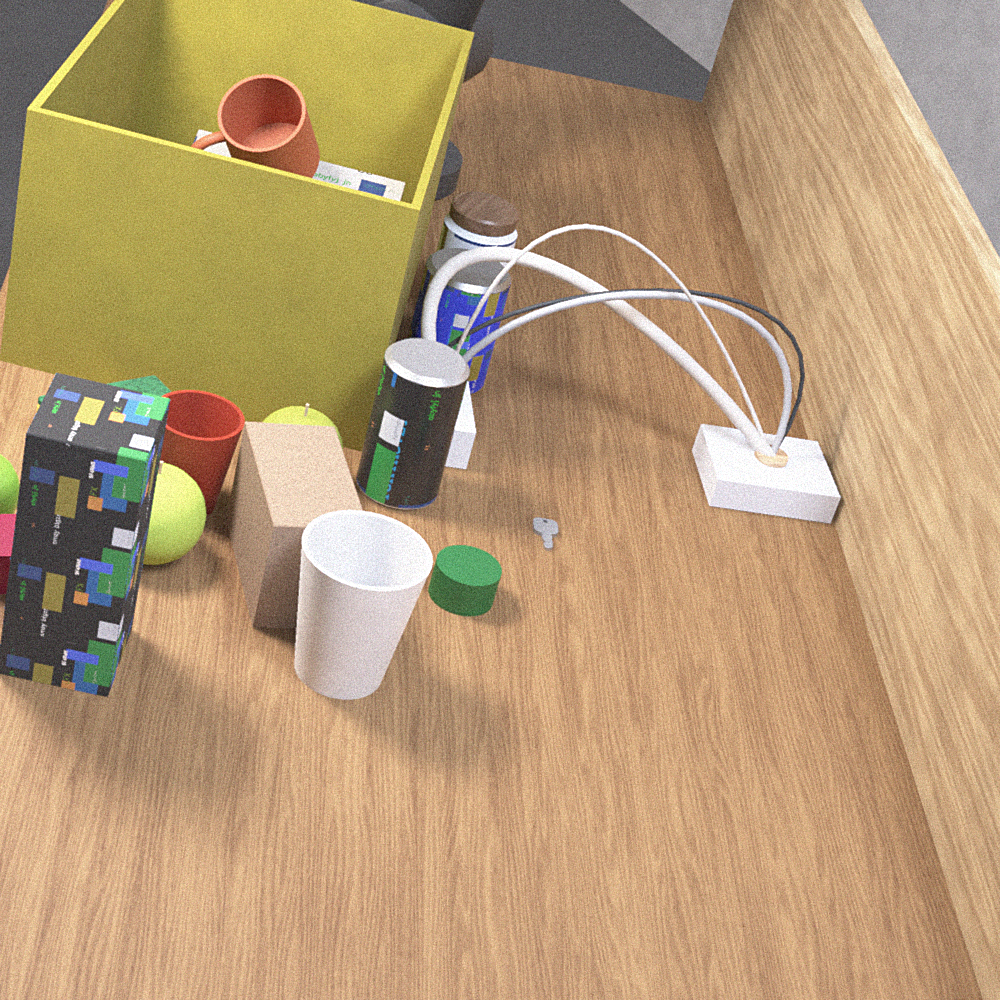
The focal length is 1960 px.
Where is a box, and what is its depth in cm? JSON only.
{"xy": [281, 510], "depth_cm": 133.8}
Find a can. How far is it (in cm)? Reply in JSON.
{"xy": [412, 424], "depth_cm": 148.5}
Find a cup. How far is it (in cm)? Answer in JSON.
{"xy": [349, 614], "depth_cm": 127.8}
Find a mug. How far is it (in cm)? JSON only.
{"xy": [266, 125], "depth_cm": 179.9}
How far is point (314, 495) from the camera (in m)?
1.36
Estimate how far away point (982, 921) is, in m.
1.26
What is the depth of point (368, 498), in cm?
153.7
